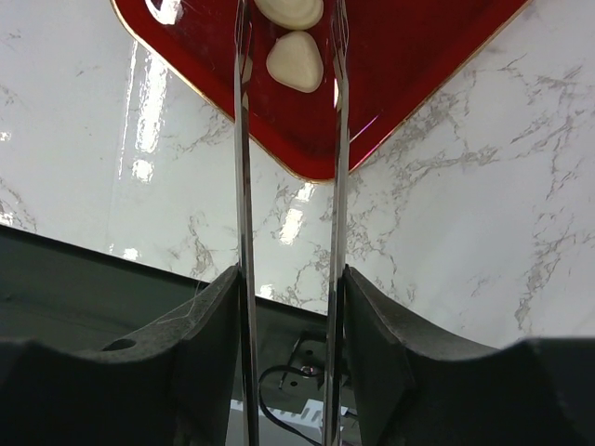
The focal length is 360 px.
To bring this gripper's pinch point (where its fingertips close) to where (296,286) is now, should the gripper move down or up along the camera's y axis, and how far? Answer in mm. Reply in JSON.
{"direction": "down", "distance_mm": 29}

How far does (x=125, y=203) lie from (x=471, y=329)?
0.293 m

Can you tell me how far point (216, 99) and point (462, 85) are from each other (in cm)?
14.7

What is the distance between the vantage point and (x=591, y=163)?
24.0cm

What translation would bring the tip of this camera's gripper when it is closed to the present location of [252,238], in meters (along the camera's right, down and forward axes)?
(-0.030, -0.010, 0.117)

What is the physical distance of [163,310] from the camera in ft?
0.963

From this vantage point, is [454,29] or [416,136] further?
[416,136]

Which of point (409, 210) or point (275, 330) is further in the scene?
point (275, 330)

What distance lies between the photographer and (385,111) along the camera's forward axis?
22.0 centimetres

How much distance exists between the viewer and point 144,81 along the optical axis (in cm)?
21.8

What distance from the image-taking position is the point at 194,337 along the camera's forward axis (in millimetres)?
79

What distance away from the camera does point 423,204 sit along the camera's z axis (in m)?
0.254

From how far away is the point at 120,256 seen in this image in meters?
0.275

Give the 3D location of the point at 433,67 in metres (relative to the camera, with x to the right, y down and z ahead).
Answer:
(0.079, -0.090, 0.207)

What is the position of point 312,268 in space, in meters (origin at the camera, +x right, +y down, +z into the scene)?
(0.013, 0.035, 0.279)

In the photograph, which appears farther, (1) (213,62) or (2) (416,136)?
(2) (416,136)

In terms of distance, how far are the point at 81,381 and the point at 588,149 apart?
29.8cm

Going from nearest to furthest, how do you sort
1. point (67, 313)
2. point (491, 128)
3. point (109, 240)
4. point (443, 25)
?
point (443, 25) → point (491, 128) → point (109, 240) → point (67, 313)

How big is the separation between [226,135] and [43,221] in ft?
0.500

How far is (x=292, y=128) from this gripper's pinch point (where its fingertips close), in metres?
0.113

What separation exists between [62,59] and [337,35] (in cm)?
16.2

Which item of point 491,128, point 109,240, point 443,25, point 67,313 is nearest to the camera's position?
point 443,25

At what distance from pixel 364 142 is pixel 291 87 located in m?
0.054

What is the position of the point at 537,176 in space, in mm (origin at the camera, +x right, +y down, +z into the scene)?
(164, -32, 244)

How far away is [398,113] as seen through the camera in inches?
8.32

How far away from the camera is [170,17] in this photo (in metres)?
0.200

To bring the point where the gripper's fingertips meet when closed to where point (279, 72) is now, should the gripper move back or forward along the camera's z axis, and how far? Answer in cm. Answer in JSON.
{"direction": "forward", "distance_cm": 5.0}
